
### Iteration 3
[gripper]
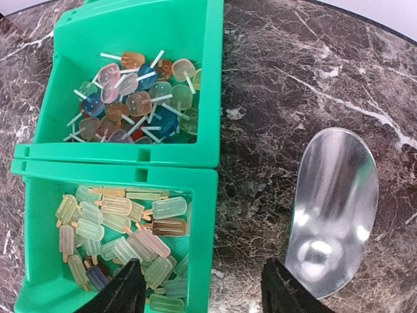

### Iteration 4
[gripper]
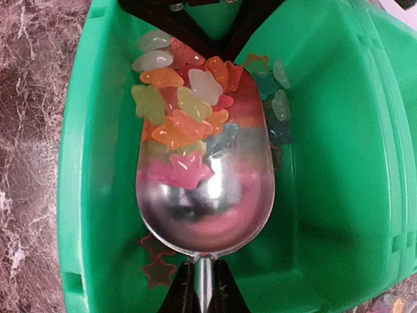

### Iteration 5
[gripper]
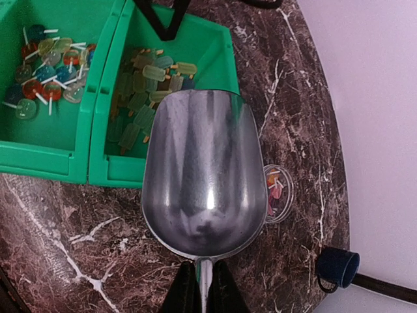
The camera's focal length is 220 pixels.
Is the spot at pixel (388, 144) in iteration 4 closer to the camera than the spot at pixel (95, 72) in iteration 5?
yes
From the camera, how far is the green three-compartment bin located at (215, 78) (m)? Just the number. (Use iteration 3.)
0.107
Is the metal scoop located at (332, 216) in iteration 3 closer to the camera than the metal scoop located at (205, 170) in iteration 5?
no
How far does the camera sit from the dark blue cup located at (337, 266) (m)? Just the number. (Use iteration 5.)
0.397
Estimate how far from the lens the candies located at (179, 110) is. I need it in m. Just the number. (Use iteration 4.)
0.104
